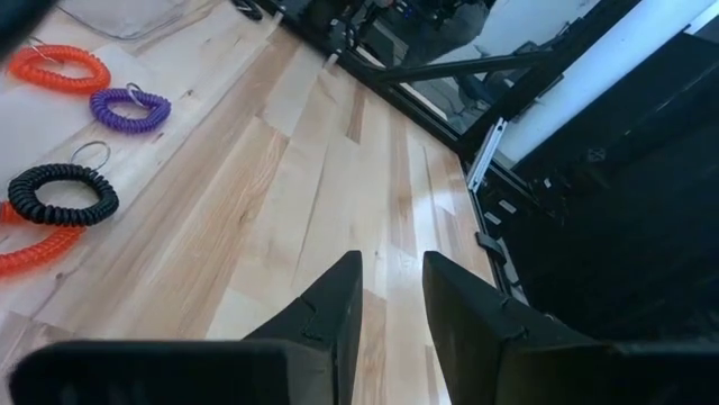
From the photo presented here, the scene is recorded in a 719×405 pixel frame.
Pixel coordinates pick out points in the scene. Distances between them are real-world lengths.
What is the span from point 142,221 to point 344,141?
28.4 cm

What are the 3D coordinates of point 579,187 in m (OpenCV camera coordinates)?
(0.457, -0.039, 0.760)

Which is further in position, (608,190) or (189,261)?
(608,190)

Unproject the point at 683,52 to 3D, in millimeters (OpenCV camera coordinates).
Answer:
(2126, -1014, 2381)

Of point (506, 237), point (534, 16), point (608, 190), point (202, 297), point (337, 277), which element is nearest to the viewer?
point (337, 277)

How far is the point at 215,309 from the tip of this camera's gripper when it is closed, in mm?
160

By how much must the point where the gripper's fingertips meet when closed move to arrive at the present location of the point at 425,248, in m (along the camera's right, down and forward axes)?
(0.064, 0.030, 0.319)

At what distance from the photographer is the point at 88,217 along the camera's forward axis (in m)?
0.20

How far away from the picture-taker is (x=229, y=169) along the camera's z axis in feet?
1.01

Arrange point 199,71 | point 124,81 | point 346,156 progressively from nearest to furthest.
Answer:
point 124,81
point 199,71
point 346,156

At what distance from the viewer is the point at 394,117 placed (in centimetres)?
64.9

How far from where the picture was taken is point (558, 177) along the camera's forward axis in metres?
0.80

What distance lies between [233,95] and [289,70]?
0.15 meters

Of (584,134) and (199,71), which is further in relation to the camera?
(584,134)

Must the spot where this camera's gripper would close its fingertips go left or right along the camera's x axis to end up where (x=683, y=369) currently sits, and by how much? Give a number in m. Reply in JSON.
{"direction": "right", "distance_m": 0.022}

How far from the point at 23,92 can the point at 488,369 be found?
1.028ft

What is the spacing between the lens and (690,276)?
169.0cm

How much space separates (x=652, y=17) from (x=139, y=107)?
11.947 ft

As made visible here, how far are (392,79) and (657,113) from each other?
8.157 ft

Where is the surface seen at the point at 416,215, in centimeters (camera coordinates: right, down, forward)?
(6.9, 1.2, 46.5)

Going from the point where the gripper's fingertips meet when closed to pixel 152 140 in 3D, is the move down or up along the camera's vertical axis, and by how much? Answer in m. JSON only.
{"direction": "up", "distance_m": 0.069}

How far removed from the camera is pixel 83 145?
238 mm

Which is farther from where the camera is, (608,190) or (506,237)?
(506,237)

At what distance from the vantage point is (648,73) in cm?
252.4

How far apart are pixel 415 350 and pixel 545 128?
3.38 meters

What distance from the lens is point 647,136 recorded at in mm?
2271

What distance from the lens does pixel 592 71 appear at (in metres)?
2.97
